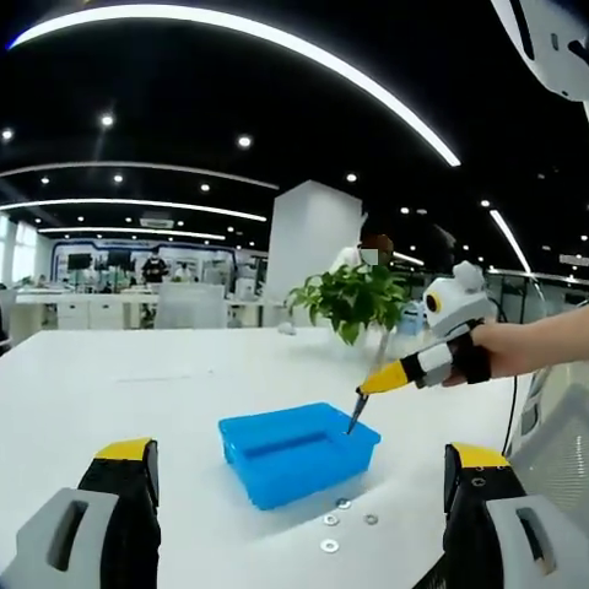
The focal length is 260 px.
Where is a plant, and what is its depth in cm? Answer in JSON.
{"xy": [356, 297], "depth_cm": 75.1}
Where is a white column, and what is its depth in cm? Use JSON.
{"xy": [315, 221], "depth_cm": 315.7}
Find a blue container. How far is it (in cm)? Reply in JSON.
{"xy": [287, 454], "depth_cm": 31.0}
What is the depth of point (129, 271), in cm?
415.7
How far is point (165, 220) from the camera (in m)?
4.363
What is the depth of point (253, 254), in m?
5.046
